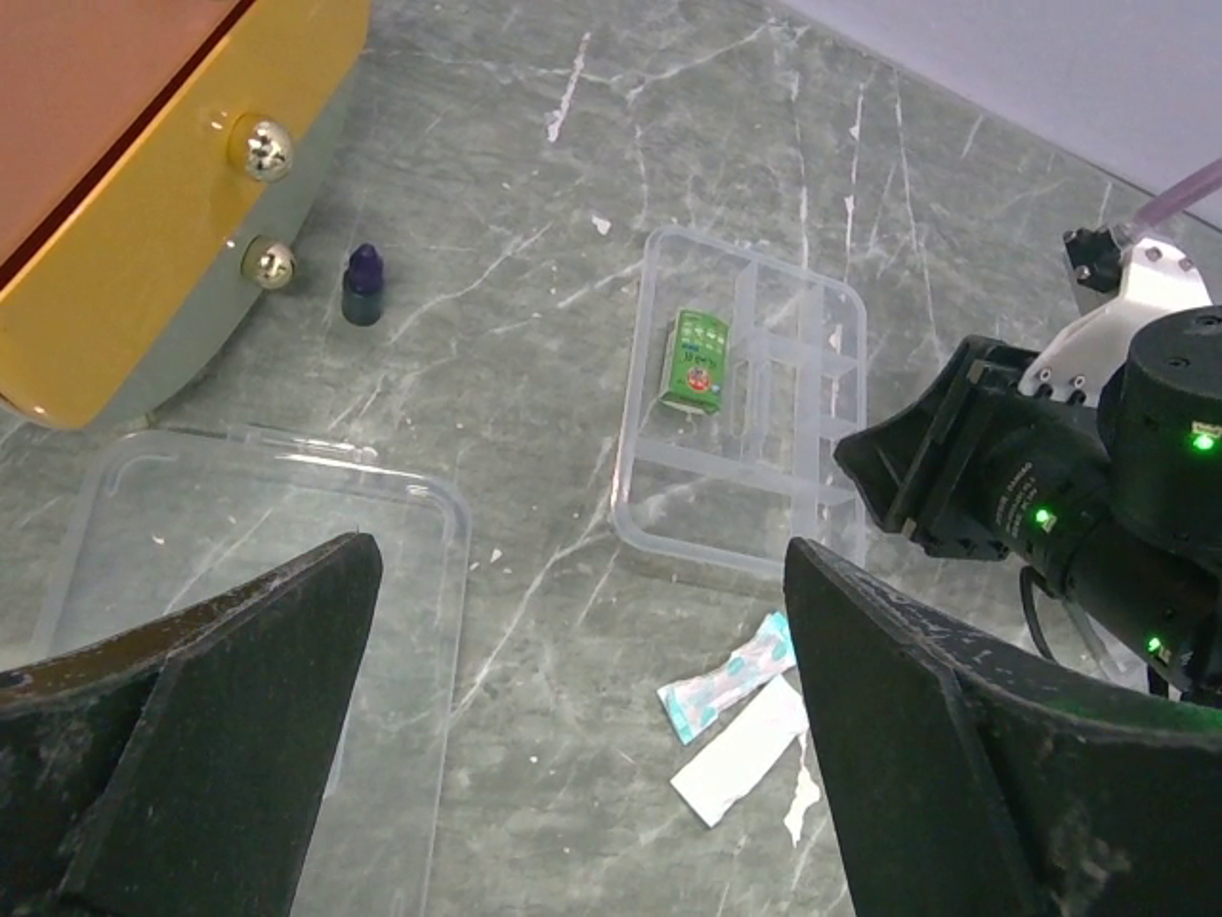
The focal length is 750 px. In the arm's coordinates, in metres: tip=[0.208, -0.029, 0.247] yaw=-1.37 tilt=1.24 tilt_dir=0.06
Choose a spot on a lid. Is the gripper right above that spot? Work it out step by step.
Lid: at (401, 631)
Where the gripper would land: (438, 657)
Gap right in the picture ~ -0.019 m
Gap up in the picture ~ 0.012 m
Picture right, in the arm's axes = (cos(yaw), sin(yaw)) = (cos(-1.37), sin(-1.37)) = (0.199, -0.980)
Picture up, in the arm's axes = (-sin(yaw), cos(yaw)) = (0.980, 0.199)
Move = gap right * picture right + gap up * picture up = -0.019 * (0.199, -0.980) + 0.012 * (0.980, 0.199) = (0.008, 0.021) m
New position = tip + move = (0.208, -0.029) + (0.008, 0.021) = (0.216, -0.008) m
Distance to move = sqrt(0.008**2 + 0.021**2) = 0.022 m
Lined up (within 0.02 m)? 0.022 >= 0.02, so no
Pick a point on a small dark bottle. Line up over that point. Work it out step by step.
Small dark bottle: at (361, 287)
Where the gripper would land: (438, 657)
Gap right in the picture ~ -0.057 m
Gap up in the picture ~ 0.171 m
Picture right, in the arm's axes = (cos(yaw), sin(yaw)) = (cos(-1.37), sin(-1.37)) = (0.199, -0.980)
Picture up, in the arm's axes = (-sin(yaw), cos(yaw)) = (0.980, 0.199)
Move = gap right * picture right + gap up * picture up = -0.057 * (0.199, -0.980) + 0.171 * (0.980, 0.199) = (0.156, 0.090) m
New position = tip + move = (0.208, -0.029) + (0.156, 0.090) = (0.364, 0.061) m
Distance to move = sqrt(0.156**2 + 0.090**2) = 0.180 m
Lined up to begin with (within 0.02 m)? 0.180 >= 0.02, so no
